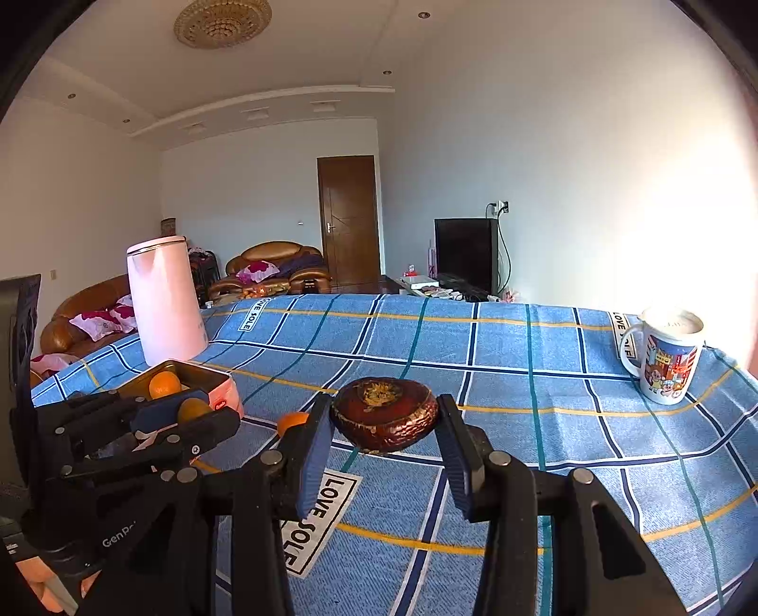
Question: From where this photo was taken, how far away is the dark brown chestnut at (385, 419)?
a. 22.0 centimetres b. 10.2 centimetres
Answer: b. 10.2 centimetres

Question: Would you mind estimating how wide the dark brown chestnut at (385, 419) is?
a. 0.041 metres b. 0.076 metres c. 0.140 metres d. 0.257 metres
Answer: a. 0.041 metres

